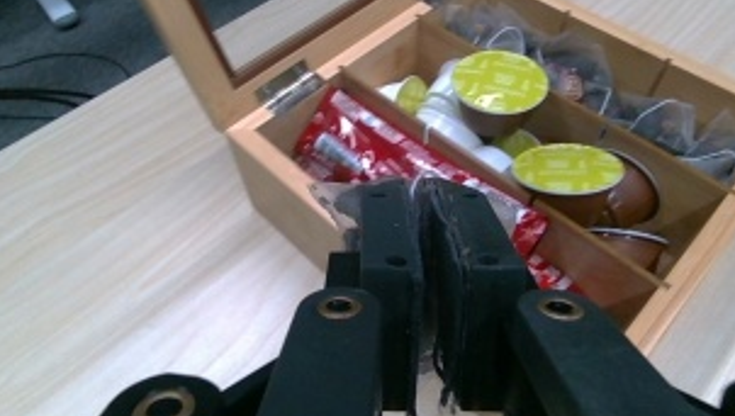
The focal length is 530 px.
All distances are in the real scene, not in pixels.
point-to-point distance pixel (643, 176)–pixel (582, 137) - 4.0 centimetres
farther from viewpoint pixel (417, 130) vs pixel (166, 74) - pixel (166, 74)
foreground pick, pixel (643, 176) vs pixel (436, 98) - pixel (643, 176)
sensor-to-pixel (582, 137) distance - 30.3 centimetres
pixel (672, 363) depth value - 28.5 centimetres
real distance pixel (436, 98) to pixel (42, 176) - 28.6 centimetres
